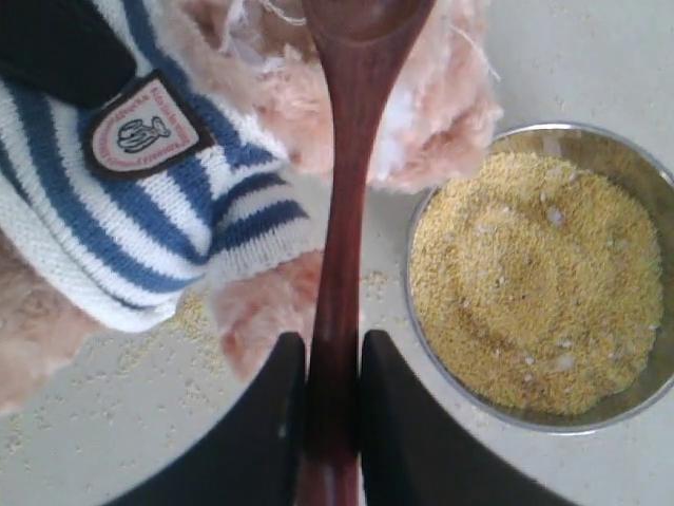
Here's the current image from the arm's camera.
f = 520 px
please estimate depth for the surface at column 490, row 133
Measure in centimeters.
21.2
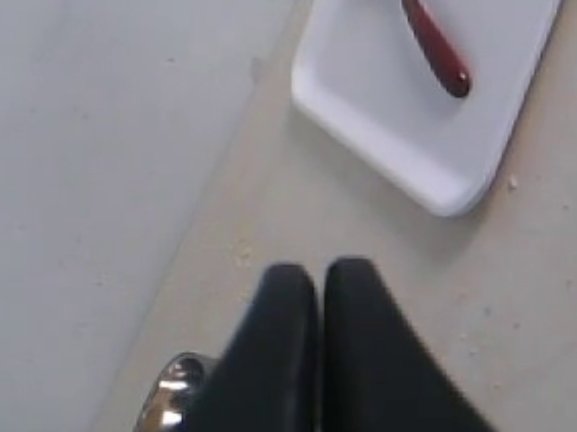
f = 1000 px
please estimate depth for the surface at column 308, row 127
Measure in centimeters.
61.7
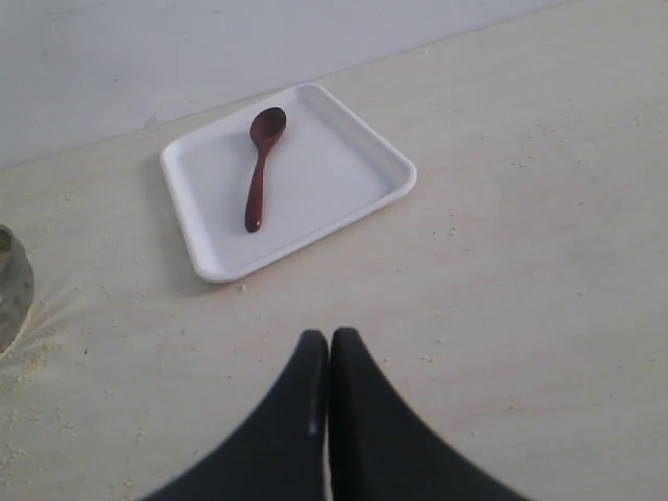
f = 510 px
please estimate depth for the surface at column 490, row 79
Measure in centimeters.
52.3
